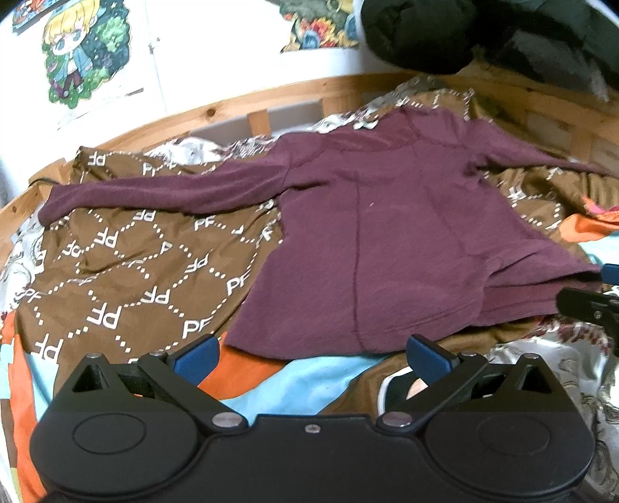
Q1. Does the point at (488,205) or the brown patterned blanket at (128,271) sit farther from the camera?
A1. The point at (488,205), I'd say.

